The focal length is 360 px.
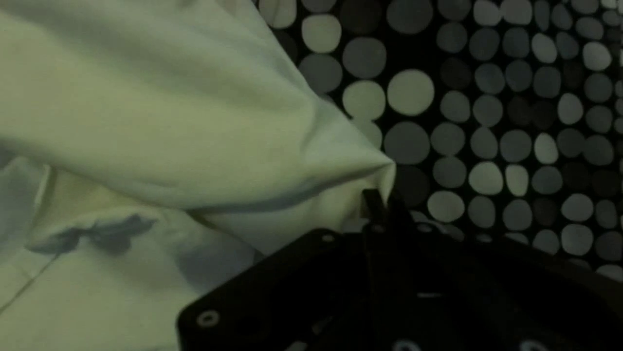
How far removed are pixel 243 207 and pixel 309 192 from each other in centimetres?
3.1

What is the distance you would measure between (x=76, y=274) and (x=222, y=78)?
0.367 ft

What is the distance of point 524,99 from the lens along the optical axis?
24.8 centimetres

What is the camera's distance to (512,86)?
24.5 centimetres

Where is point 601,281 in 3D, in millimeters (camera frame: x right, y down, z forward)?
(80, 29, 99)

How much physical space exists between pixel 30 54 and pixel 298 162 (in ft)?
0.40

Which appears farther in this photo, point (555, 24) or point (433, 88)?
point (555, 24)

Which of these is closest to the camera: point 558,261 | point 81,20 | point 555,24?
point 558,261

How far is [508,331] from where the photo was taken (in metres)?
0.07

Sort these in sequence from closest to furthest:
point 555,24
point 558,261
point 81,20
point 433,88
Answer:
point 558,261 → point 81,20 → point 433,88 → point 555,24

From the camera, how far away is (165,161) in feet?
0.50

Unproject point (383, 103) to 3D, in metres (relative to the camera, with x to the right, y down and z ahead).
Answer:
(0.047, -0.050, 0.244)

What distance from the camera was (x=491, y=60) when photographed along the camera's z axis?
0.24 meters

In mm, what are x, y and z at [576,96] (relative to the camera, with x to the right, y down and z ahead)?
(190, -58, 259)

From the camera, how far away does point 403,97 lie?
9.48 inches

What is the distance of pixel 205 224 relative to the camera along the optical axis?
6.59 inches

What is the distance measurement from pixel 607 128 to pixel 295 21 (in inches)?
9.49

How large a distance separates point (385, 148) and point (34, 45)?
0.20m

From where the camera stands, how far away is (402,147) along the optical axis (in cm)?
24.5

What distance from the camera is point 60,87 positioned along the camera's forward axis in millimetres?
152

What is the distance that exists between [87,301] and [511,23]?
0.984ft

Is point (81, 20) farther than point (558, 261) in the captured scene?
Yes

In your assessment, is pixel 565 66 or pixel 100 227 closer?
pixel 100 227
